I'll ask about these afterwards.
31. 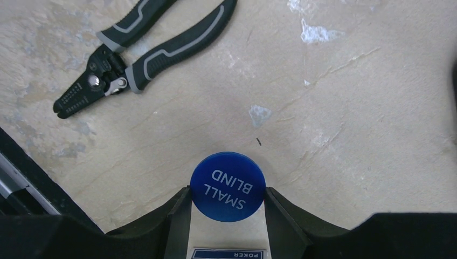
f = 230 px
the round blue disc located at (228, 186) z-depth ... 0.145 m
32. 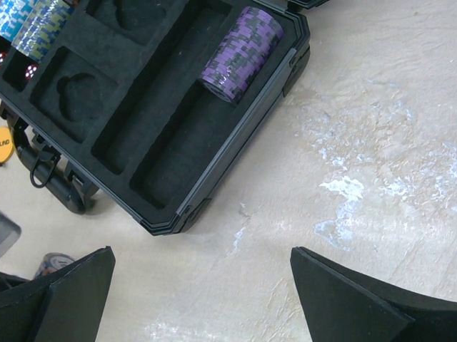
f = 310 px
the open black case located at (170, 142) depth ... 0.274 m
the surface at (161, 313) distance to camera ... 0.289 m
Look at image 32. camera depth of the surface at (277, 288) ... 0.266 m
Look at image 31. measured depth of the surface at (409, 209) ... 0.173 m
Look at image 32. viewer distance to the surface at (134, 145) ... 0.287 m
